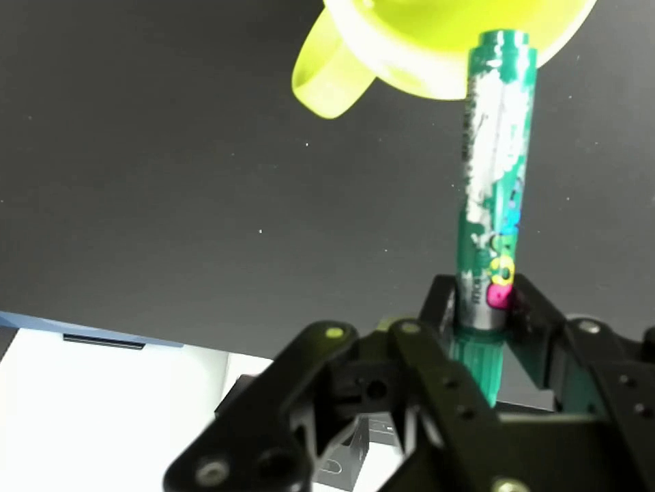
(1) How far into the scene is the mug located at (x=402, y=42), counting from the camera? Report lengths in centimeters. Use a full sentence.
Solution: From the viewpoint of this photo, the mug located at (x=402, y=42) is 18.0 cm away.
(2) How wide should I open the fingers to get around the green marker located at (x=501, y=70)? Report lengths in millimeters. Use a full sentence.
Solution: The green marker located at (x=501, y=70) is roughly 17 mm across.
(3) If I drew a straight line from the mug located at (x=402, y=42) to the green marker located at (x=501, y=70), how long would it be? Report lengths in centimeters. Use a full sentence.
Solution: Going straight from the mug located at (x=402, y=42) to the green marker located at (x=501, y=70) covers 6.0 cm.
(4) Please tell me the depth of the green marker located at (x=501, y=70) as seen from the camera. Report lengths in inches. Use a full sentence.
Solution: From where the picture was taken, the green marker located at (x=501, y=70) is about 5.2 in away.
